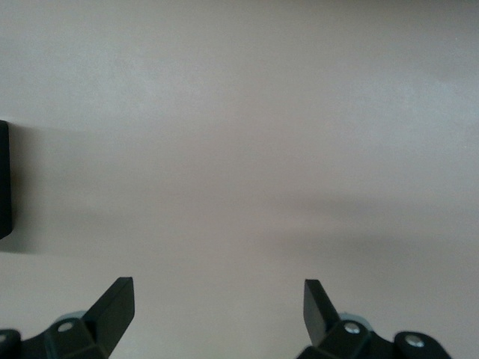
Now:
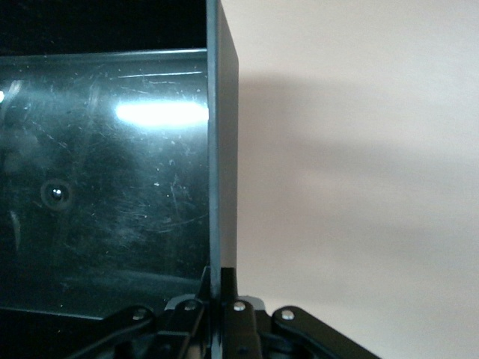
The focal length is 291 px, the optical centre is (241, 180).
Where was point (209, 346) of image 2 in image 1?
moved
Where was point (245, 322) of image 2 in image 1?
on the gripper
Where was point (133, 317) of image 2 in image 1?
on the gripper
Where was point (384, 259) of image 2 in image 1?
[323, 210]
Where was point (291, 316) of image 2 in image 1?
on the gripper
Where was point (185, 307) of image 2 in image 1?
on the gripper
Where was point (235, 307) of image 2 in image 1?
on the gripper
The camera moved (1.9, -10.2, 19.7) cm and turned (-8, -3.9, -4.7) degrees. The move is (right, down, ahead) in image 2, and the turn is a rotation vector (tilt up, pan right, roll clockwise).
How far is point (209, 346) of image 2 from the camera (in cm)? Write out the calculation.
Match in image 1: it moved, so can't triangulate
Depth by eye ≈ 13.1 cm
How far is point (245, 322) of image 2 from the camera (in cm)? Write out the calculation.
Match in image 1: it moves with the camera, so can't triangulate
Depth by eye ≈ 10.7 cm
